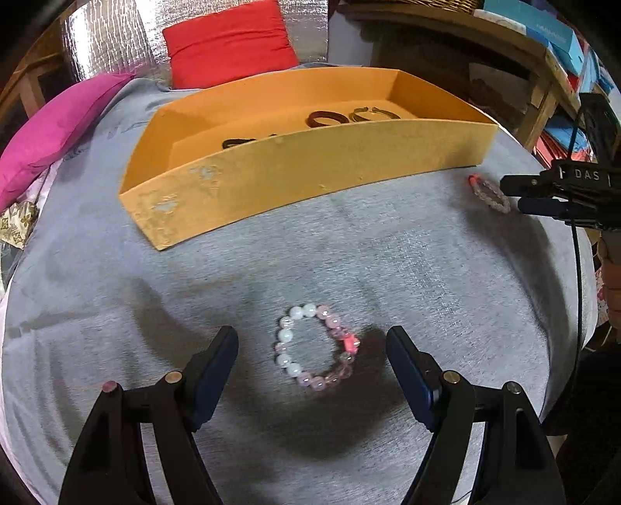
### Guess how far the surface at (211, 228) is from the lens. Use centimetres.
16.6 centimeters.

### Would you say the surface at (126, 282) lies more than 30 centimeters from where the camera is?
no

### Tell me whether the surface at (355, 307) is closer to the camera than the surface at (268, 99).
yes

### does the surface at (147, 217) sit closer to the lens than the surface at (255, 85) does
yes

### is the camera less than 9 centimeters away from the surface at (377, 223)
no

